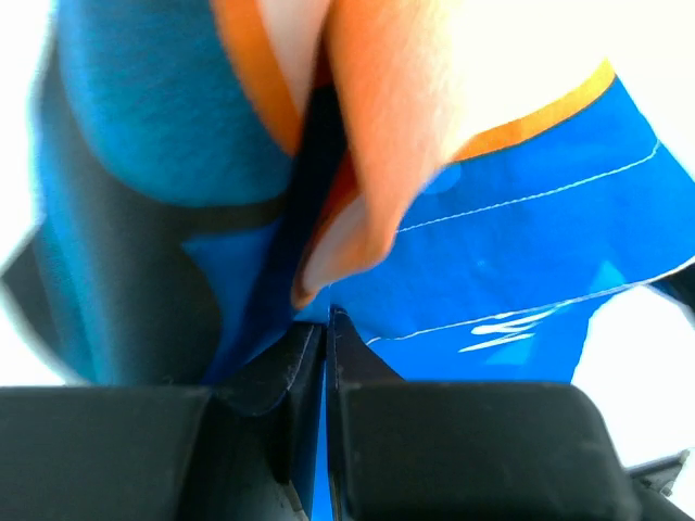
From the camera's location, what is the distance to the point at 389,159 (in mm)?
94

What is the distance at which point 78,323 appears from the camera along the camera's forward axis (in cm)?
10.8

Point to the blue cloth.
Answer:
(510, 250)

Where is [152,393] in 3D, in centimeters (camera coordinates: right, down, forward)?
(-1.6, 1.1, 3.5)

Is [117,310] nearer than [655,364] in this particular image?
Yes

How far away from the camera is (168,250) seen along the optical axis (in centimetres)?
10.0

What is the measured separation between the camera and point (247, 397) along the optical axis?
0.072 metres

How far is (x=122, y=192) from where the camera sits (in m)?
0.092

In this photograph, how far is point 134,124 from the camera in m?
0.087

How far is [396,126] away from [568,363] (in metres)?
0.247

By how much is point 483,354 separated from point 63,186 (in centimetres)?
20.8

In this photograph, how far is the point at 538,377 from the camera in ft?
0.888

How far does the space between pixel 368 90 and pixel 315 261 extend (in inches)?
1.92

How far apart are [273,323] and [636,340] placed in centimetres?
32.3

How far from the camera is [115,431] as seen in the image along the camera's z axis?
0.104 feet

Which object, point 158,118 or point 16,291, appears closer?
point 158,118

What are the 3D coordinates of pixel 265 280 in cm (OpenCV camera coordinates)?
(-2.2, 0.4, 12.0)

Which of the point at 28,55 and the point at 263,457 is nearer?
the point at 263,457
